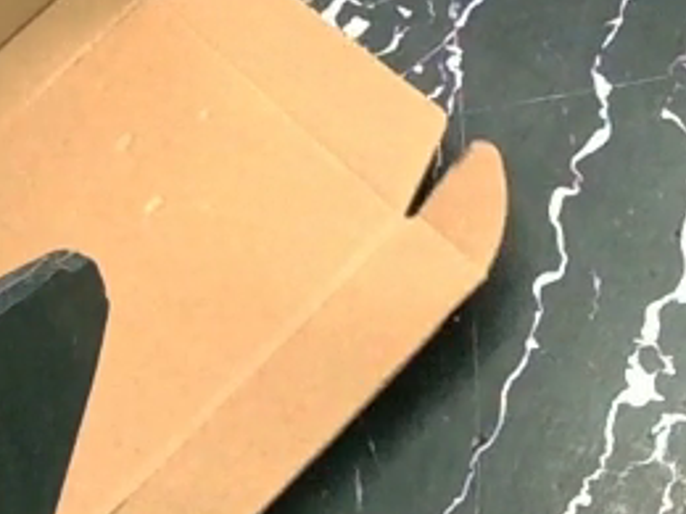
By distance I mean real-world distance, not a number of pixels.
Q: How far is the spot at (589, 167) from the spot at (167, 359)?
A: 12.0 cm
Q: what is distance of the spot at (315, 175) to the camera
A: 30.5 cm
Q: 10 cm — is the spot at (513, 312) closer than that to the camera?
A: No
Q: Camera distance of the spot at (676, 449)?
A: 26.7 cm
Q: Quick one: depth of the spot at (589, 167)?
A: 29.9 cm
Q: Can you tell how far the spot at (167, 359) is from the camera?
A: 29.9 cm
